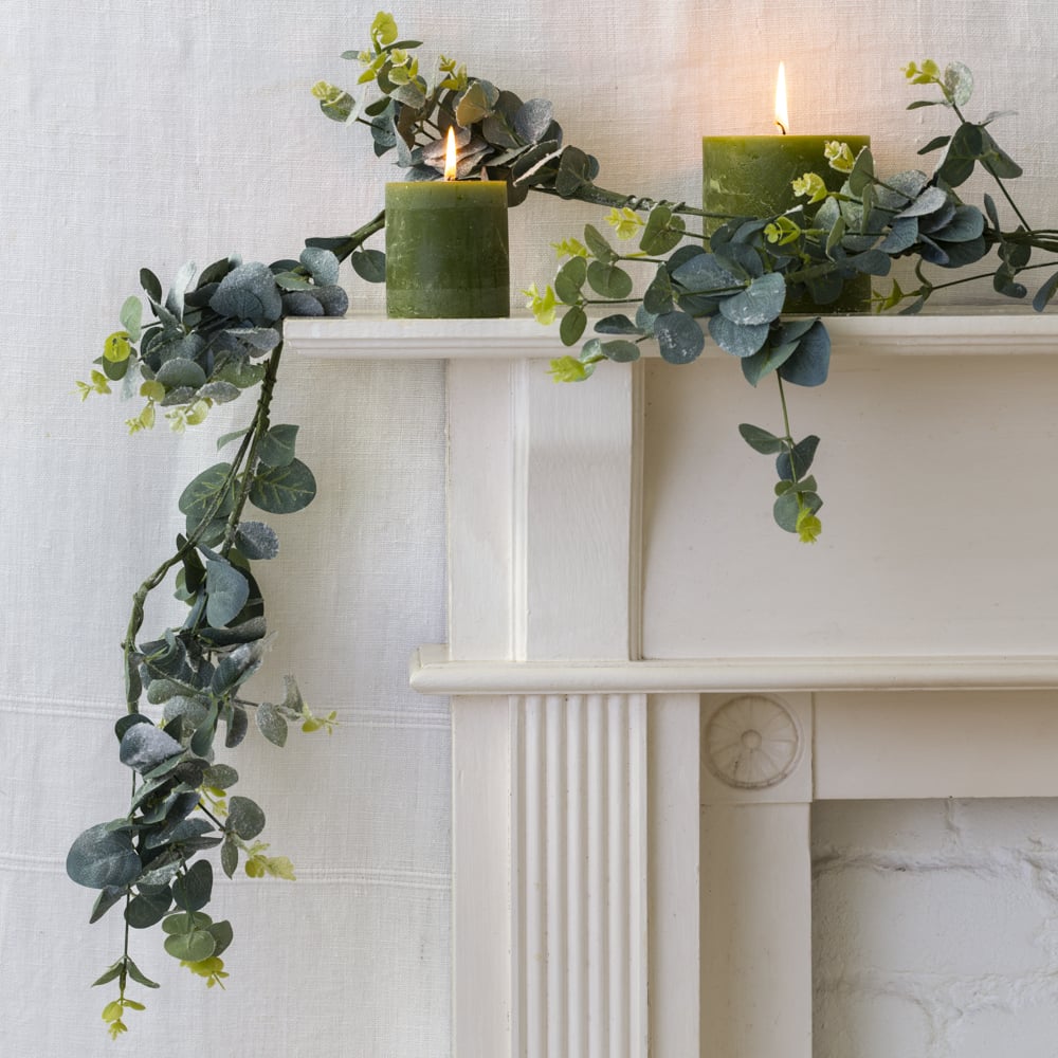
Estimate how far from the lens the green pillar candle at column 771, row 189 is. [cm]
around 105.2 cm
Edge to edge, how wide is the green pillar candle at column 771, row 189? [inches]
around 4.2 in
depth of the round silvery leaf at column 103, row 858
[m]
around 1.089 m
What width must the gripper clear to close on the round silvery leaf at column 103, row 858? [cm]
around 4.2 cm
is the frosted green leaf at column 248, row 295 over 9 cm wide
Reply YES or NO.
NO
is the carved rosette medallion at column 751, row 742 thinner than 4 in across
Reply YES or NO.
YES
